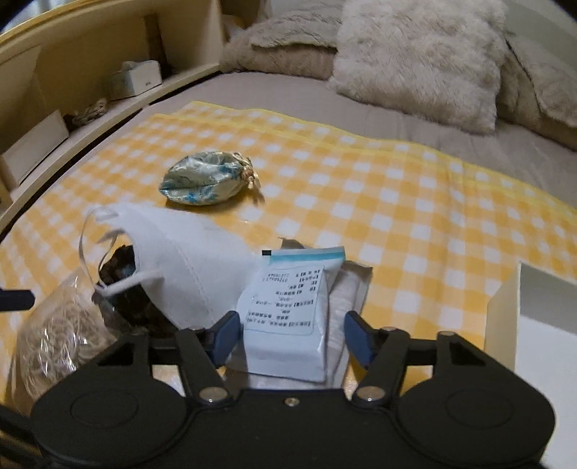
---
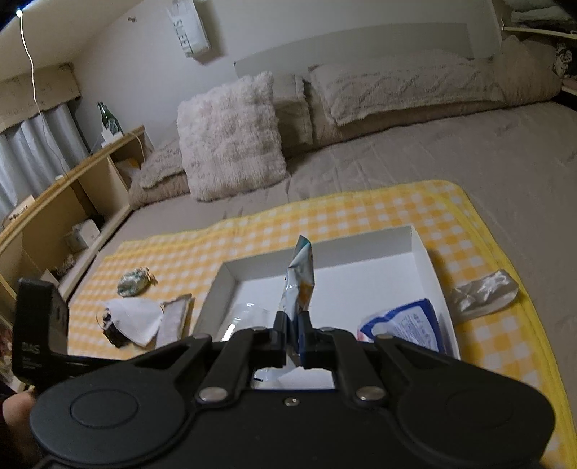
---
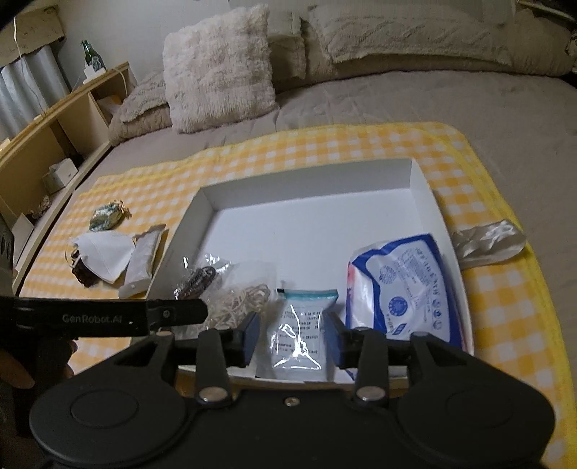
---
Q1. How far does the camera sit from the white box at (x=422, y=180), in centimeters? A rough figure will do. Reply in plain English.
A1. Roughly 29 centimetres from the viewpoint.

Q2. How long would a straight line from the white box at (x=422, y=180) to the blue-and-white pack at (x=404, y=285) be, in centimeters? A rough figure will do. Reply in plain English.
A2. Around 16 centimetres.

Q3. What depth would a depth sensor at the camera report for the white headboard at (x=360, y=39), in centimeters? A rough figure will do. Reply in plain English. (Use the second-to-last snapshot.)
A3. Roughly 88 centimetres from the viewpoint.

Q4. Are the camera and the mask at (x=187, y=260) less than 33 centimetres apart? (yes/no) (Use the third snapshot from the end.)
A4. yes

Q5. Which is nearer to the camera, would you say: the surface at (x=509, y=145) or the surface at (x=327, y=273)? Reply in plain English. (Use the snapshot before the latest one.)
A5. The nearer one is the surface at (x=327, y=273).

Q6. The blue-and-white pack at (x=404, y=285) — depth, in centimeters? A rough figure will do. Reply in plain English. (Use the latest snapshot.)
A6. I'd estimate 20 centimetres.

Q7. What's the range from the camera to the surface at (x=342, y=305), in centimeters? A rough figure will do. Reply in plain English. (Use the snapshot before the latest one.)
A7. Around 36 centimetres.

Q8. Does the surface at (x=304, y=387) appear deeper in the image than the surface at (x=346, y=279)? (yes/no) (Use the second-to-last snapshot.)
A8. no

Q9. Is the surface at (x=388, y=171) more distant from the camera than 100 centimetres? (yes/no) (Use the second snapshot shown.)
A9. no

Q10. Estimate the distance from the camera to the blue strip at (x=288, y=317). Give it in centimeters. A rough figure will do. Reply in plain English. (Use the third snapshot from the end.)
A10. I'd say 15 centimetres.

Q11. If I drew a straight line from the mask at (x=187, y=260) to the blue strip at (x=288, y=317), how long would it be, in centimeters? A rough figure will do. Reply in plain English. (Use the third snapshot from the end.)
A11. Looks like 7 centimetres.

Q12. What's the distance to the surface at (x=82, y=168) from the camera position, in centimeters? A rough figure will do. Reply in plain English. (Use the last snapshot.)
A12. The depth is 73 centimetres.

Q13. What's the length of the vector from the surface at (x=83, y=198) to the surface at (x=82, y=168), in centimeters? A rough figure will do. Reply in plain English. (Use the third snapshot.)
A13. Roughly 26 centimetres.

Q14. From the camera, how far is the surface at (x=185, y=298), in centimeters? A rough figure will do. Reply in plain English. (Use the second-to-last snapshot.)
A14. Estimated at 47 centimetres.

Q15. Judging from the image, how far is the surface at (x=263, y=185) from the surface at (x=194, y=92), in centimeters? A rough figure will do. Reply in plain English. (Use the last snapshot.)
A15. 49 centimetres

